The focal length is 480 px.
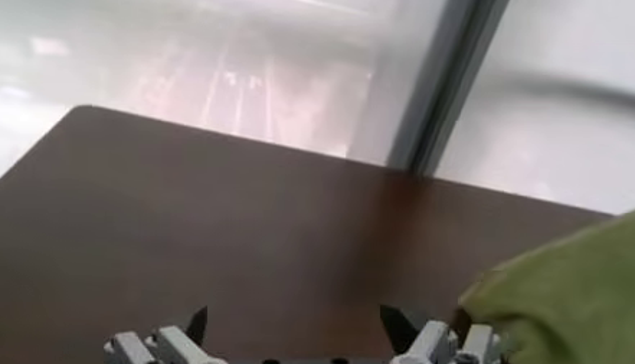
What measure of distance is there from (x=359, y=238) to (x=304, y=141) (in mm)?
374

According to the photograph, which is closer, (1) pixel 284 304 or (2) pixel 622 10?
(1) pixel 284 304

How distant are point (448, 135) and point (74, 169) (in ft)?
2.071

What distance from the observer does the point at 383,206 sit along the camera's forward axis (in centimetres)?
58.5

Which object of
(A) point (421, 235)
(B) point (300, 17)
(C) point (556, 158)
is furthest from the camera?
(C) point (556, 158)

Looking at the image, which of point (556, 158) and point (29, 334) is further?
point (556, 158)

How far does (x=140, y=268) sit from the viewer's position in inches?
14.96

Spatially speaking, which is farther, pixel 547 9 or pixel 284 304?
pixel 547 9

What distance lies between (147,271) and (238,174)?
20.4 cm

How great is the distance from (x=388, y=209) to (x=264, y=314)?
0.253 metres

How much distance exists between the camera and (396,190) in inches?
24.73

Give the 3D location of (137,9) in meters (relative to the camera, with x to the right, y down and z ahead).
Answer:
(-0.279, -0.266, 0.720)

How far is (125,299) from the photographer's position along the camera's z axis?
34.5 cm

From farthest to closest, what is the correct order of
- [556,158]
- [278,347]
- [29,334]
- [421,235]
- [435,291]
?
1. [556,158]
2. [421,235]
3. [435,291]
4. [278,347]
5. [29,334]

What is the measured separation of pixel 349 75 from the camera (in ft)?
2.647

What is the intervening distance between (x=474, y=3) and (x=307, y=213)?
0.466m

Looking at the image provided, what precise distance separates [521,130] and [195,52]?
0.596 meters

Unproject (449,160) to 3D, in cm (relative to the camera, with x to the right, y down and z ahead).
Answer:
(24.6, -3.9, 91.6)

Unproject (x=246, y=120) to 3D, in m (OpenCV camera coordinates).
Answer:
(-0.124, -0.107, 0.823)

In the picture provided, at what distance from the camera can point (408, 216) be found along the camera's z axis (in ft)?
1.900

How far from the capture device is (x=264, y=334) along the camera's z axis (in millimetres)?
356

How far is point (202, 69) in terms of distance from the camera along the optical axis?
30.48 inches

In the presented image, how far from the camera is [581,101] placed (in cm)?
88.3
